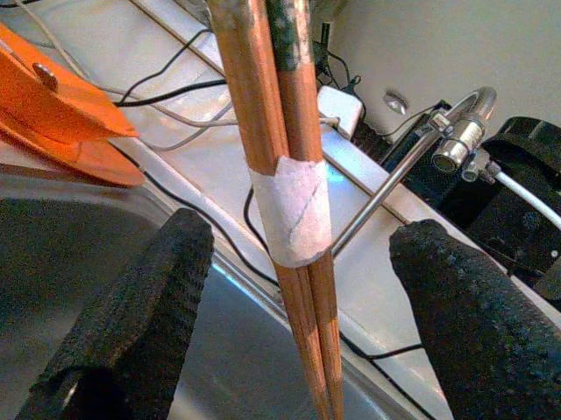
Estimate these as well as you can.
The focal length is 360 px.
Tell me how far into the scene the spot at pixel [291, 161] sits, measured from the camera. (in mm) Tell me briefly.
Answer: Estimated at 62 millimetres.
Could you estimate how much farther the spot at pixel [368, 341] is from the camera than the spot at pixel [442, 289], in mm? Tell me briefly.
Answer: by 429 millimetres
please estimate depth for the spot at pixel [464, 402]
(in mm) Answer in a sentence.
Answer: I'd estimate 68 millimetres.
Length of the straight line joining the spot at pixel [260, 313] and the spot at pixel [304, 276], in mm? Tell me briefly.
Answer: Roughly 366 millimetres in a straight line.
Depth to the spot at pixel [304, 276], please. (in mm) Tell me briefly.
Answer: About 83 millimetres.
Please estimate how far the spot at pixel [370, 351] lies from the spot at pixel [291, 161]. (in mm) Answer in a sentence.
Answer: My estimate is 508 millimetres.
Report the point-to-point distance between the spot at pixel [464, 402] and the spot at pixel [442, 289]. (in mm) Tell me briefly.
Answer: Approximately 22 millimetres.
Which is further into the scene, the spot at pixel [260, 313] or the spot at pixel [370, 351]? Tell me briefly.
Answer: the spot at pixel [370, 351]
